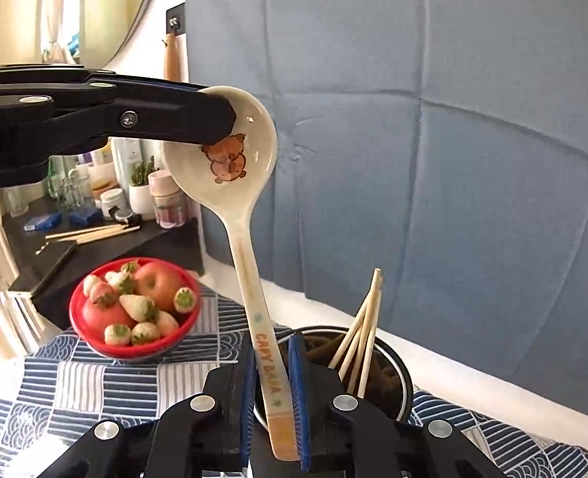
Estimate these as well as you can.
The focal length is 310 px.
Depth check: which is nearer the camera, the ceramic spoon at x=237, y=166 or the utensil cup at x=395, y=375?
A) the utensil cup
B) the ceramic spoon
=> B)
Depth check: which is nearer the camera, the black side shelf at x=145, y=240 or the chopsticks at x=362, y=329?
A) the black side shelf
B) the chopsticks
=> B)
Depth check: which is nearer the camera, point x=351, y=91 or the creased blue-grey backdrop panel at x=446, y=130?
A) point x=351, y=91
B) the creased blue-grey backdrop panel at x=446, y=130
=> B)
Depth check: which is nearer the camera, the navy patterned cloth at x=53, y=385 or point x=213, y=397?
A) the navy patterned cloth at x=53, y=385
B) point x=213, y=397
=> B)
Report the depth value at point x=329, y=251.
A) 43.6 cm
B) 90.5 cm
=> A)
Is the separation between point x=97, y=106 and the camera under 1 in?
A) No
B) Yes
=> A)
